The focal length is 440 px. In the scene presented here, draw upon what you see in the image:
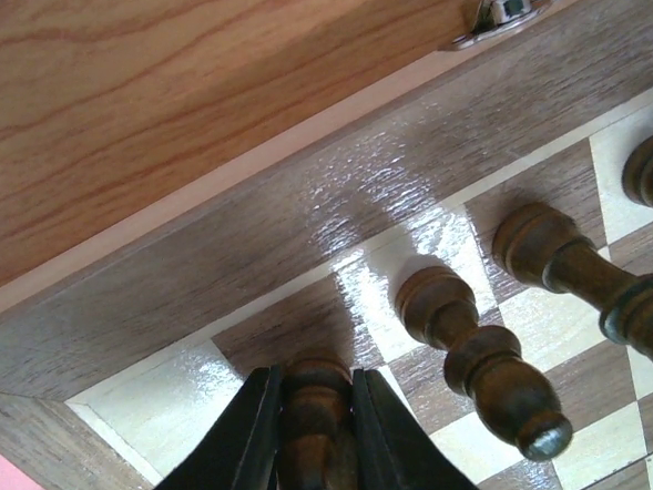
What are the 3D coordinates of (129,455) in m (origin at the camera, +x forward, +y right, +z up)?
(0.100, -0.046, -0.049)

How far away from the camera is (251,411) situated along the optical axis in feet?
0.232

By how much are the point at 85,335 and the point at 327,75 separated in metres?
0.077

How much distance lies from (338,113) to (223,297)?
4.6cm

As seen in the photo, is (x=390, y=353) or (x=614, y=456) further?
(x=614, y=456)

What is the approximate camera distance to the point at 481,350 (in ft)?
0.244

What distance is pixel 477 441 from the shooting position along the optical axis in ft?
0.410

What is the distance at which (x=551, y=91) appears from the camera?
8.7cm

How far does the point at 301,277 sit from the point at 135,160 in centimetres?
4.7

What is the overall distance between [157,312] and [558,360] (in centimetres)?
10.4

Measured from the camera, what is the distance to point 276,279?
0.296 feet

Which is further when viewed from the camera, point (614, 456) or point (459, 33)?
point (614, 456)

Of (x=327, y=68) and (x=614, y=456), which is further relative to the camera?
(x=614, y=456)

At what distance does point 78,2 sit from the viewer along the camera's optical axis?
0.083 metres

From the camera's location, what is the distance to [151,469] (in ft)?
0.339

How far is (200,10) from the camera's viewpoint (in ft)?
0.291

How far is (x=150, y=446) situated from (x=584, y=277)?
10.0 cm

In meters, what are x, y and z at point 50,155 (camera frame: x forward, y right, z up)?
(0.094, -0.061, 0.020)

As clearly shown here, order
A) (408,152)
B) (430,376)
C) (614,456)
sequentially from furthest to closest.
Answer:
(614,456), (430,376), (408,152)

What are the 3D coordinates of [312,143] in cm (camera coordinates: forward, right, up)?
(8.3, -0.3, 2.0)

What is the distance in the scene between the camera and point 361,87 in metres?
0.103

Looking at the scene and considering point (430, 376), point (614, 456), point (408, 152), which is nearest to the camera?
point (408, 152)

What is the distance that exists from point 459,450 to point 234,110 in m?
0.110
